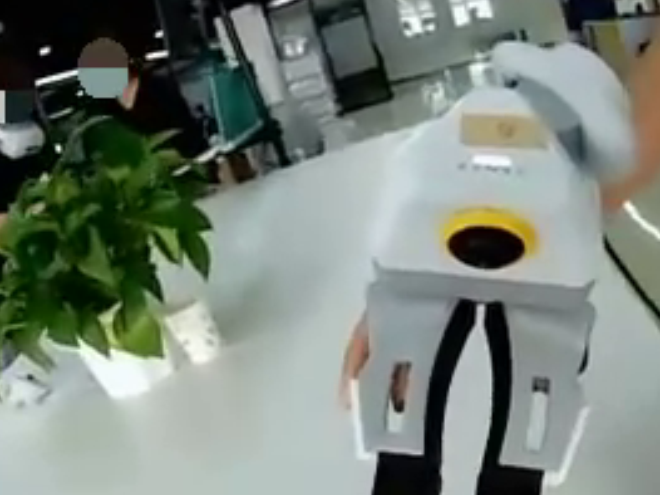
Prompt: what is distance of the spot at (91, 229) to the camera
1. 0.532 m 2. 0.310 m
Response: 1.

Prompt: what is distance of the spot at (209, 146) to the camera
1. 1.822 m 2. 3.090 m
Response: 1.

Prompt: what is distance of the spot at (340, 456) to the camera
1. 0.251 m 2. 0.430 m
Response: 2.

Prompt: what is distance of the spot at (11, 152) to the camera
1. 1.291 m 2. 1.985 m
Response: 1.

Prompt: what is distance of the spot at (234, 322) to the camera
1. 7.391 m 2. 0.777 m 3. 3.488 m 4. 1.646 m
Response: 2.

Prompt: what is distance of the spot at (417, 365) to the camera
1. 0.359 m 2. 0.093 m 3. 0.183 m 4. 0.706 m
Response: 3.

